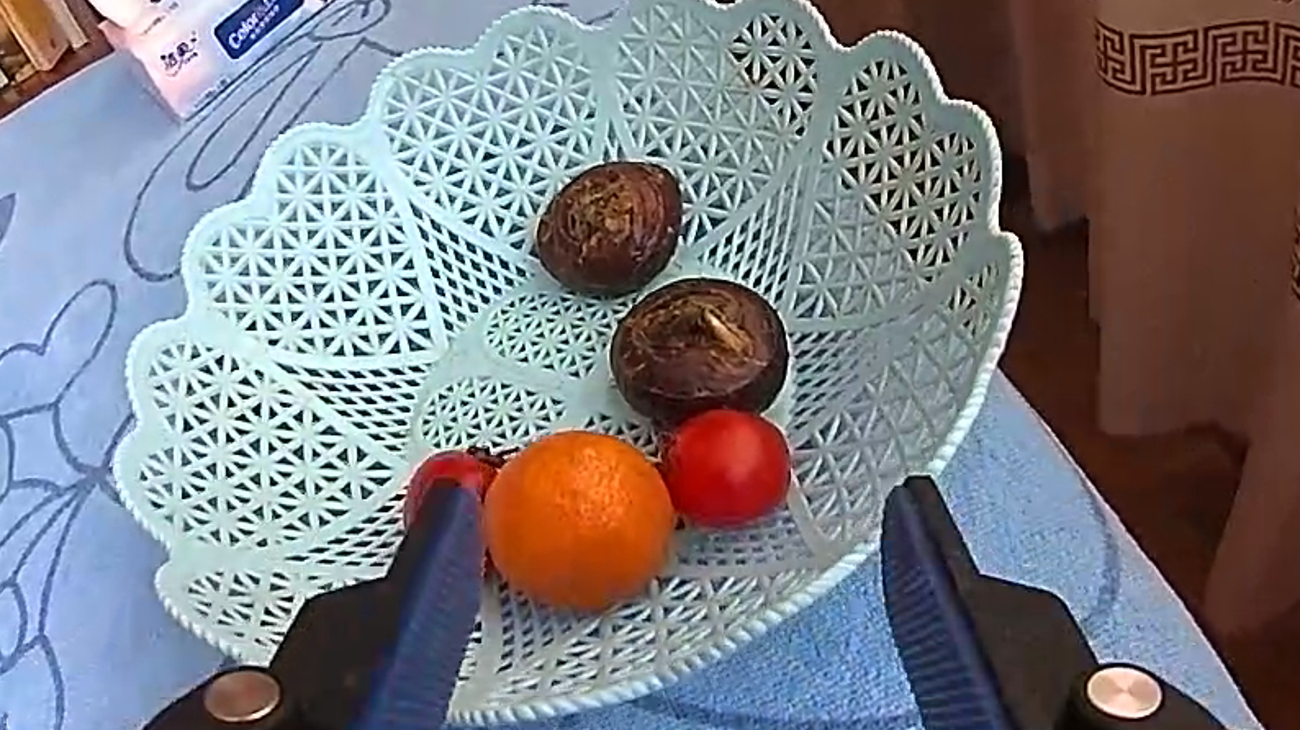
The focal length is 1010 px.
**Suppose the left side of the image were blacked out. Would the part of the basket at pixel (370, 319) be hidden?**
yes

**Which side of the image has the basket at pixel (370, 319) in it, right or left?**
left

